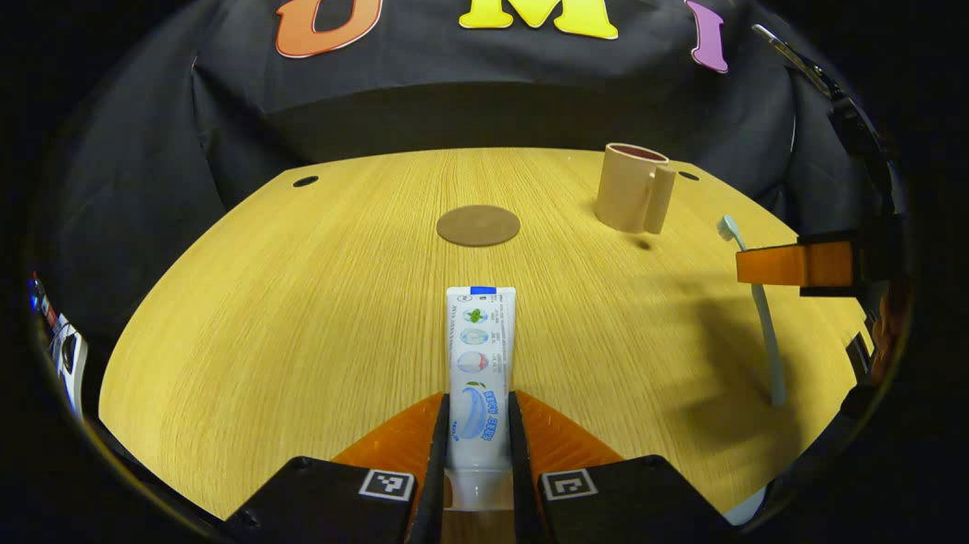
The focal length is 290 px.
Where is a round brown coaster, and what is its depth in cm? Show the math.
Location: (475, 226)
Edge pixels: (436, 225), (519, 225)
Apparent size = 519 - 436 = 83 px
Physical size ≈ 8.4 cm
Depth = focal length · physical size / apparent size = 290 · 8.4 / 83 = 29.3 cm
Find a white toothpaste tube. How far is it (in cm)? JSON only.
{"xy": [480, 306], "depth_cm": 16.3}
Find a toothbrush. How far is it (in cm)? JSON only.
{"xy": [727, 228], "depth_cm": 18.5}
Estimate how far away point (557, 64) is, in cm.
44.2
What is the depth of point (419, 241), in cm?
27.6
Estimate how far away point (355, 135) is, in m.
0.511
